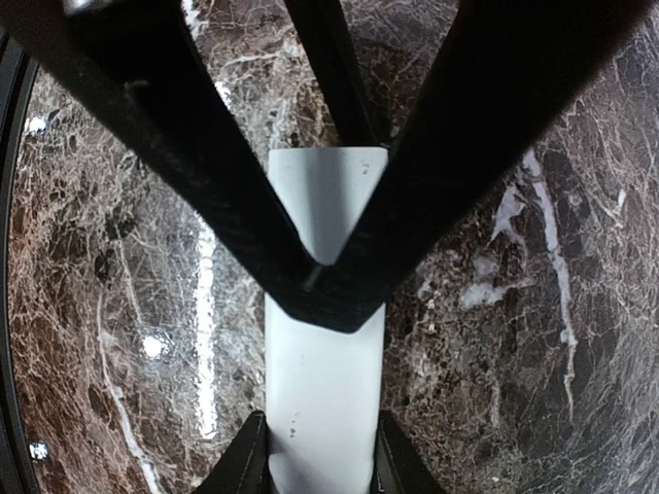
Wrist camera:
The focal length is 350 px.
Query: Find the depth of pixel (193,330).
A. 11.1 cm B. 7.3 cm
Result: A.
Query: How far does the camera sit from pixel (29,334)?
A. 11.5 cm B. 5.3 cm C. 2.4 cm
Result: A.
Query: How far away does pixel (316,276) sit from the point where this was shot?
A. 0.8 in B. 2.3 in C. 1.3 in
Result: B.
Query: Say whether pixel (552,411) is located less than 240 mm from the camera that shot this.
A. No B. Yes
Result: B.
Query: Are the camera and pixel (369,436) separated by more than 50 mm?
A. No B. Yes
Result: B.
